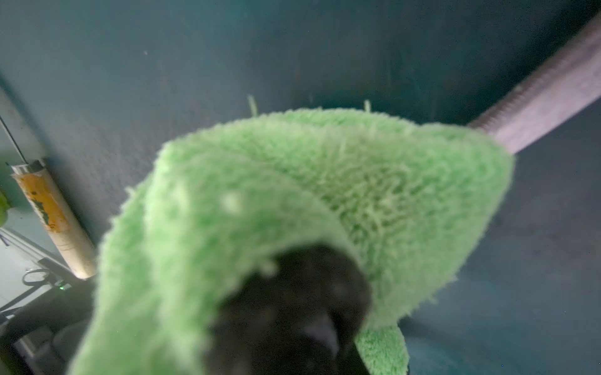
Point (82,22) sits 116 millimetres from the camera.
The camera is separated from point (164,114) by 122 millimetres.
The distance between the lens and point (70,37) is 124 millimetres.
Point (512,60) is at a depth of 61 millimetres.
The distance between the lens and point (480,260) is 88 millimetres.
